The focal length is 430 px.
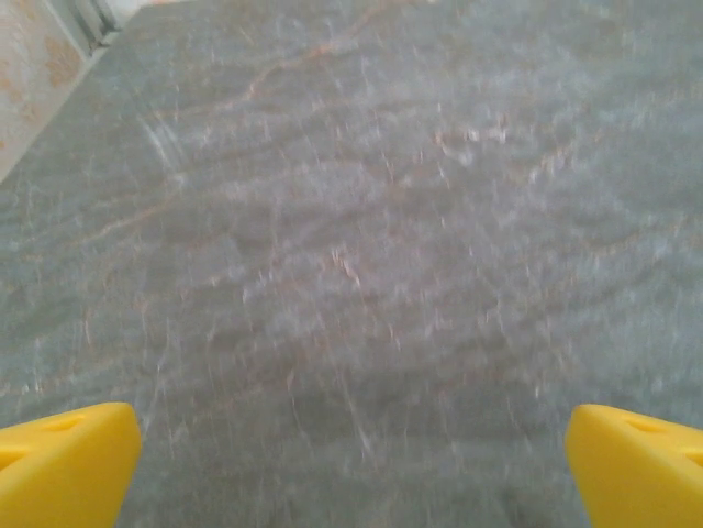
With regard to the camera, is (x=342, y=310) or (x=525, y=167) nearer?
(x=342, y=310)

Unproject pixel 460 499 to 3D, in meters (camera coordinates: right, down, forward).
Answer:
(0.035, 0.071, 0.130)

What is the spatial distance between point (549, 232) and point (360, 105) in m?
0.13

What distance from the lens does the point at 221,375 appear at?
0.545 ft

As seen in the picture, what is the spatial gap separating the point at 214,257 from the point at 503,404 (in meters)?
0.14

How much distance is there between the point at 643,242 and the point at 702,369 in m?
0.05

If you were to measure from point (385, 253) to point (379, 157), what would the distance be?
63mm

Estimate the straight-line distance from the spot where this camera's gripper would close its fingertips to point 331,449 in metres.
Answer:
0.06

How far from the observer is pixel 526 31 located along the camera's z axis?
276 mm

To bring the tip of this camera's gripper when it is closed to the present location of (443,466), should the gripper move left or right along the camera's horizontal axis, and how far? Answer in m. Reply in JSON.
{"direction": "right", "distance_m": 0.030}

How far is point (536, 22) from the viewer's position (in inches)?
11.04

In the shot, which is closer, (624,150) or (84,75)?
(624,150)

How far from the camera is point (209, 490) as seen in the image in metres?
0.14

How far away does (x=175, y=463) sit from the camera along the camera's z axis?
14.9cm

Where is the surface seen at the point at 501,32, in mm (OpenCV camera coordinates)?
(101, -152, 280)

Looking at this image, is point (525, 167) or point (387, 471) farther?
point (525, 167)

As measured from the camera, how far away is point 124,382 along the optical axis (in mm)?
171

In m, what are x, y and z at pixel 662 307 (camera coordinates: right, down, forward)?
(0.115, 0.015, 0.155)

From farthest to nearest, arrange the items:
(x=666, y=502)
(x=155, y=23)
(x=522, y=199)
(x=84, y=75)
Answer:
(x=155, y=23) > (x=84, y=75) > (x=522, y=199) > (x=666, y=502)

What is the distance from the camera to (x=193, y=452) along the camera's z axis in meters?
0.15

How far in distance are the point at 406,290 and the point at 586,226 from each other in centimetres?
8.1

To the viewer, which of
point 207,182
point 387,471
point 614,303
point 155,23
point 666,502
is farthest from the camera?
point 155,23

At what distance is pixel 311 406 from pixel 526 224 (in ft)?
0.39

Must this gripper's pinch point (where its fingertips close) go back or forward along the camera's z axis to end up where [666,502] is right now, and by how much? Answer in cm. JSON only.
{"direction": "back", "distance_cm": 2.7}

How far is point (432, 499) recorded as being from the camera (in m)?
0.13

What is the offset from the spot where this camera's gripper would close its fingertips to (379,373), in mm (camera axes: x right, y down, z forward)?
(11, 5, 63)

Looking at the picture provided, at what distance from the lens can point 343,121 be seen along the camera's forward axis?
24.9 cm
